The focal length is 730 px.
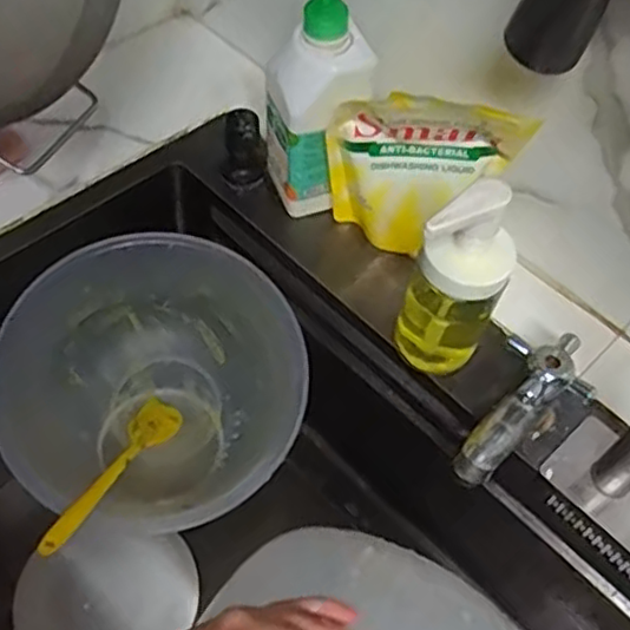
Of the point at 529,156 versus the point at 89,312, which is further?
the point at 89,312

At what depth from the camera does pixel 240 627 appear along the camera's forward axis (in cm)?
34.2

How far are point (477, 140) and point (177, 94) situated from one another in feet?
1.05

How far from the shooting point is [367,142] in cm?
52.7

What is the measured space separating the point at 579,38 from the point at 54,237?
430 mm

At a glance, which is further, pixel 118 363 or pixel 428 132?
pixel 118 363

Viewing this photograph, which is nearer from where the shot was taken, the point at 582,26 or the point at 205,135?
the point at 582,26

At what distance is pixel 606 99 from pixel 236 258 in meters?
0.31

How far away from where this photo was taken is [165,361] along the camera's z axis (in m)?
0.69

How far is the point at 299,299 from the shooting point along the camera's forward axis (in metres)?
0.61

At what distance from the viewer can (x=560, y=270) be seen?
1.833 feet

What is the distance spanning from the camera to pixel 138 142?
65.3 cm

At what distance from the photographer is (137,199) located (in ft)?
2.10

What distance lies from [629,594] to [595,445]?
10.7 cm

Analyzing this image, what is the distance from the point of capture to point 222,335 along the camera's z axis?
2.237ft

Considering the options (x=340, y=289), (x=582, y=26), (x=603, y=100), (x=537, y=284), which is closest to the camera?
(x=582, y=26)

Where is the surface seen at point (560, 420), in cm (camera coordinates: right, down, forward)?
(17.8, 7.6, 52.3)

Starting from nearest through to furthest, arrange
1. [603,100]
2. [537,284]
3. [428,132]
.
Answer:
[603,100], [428,132], [537,284]

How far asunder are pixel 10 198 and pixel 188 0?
29.4 centimetres

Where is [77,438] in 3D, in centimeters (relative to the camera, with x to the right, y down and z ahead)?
(-20.9, 10.8, 63.3)

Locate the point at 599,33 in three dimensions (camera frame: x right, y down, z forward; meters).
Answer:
(0.171, -0.169, 0.443)

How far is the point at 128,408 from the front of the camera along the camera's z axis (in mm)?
669

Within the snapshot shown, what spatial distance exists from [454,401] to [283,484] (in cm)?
22.2
